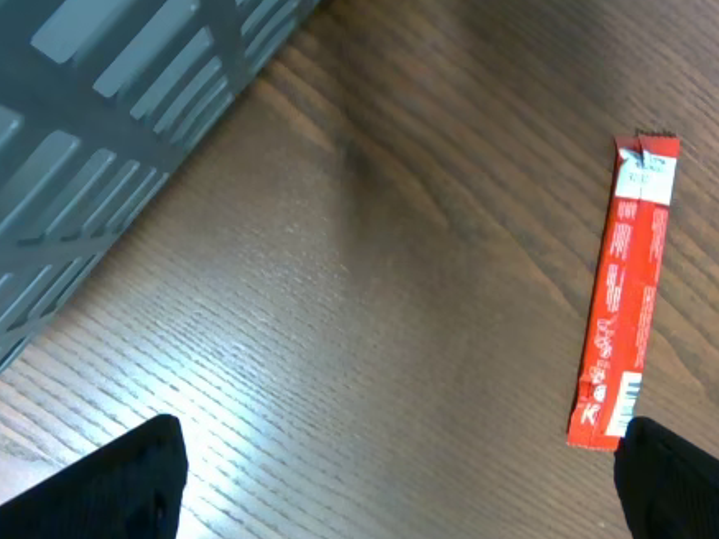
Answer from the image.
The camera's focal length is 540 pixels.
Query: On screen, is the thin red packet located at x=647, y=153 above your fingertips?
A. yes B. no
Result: A
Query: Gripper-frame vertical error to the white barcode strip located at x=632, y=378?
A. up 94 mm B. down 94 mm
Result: B
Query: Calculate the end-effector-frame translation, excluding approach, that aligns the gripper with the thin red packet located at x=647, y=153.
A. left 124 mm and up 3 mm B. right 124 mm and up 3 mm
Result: B
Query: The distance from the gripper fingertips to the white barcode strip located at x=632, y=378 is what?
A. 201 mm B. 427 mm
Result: A
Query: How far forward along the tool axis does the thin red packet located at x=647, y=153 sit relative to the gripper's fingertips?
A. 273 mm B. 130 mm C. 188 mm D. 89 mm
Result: C
